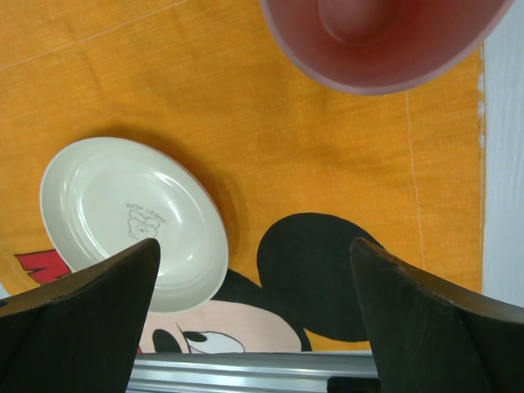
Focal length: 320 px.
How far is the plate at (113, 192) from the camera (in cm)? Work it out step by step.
True size: about 19.2 cm
Edges: (44, 175), (227, 267)
Size in pixels = sqrt((227 - 44)^2 + (267 - 175)^2) = 205 px
Distance = focal length * true size / size in pixels = 320 * 19.2 / 205 = 30.0 cm
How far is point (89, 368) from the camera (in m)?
0.088
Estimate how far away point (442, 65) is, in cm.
11.1
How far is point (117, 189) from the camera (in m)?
0.313
